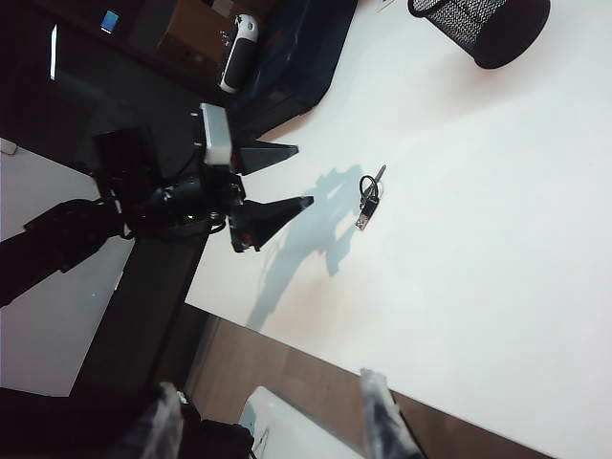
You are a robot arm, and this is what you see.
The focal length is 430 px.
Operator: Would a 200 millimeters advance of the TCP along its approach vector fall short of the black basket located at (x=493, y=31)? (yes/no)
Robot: Yes.
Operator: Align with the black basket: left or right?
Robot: right
